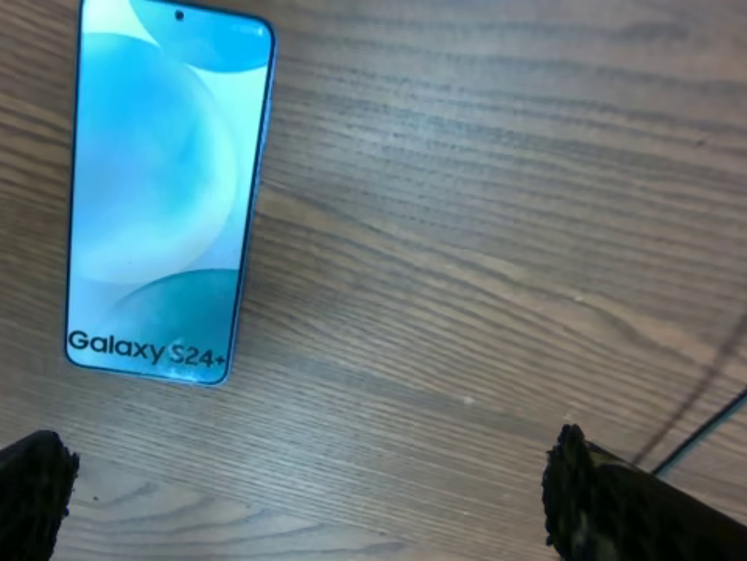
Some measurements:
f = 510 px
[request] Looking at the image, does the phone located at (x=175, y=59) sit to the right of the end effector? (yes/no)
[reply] No
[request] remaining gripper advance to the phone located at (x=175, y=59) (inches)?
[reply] 5.5in
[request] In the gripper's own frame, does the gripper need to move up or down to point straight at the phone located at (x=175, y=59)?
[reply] Up
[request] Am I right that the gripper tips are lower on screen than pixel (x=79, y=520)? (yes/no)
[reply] No
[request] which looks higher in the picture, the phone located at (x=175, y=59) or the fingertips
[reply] The phone located at (x=175, y=59)
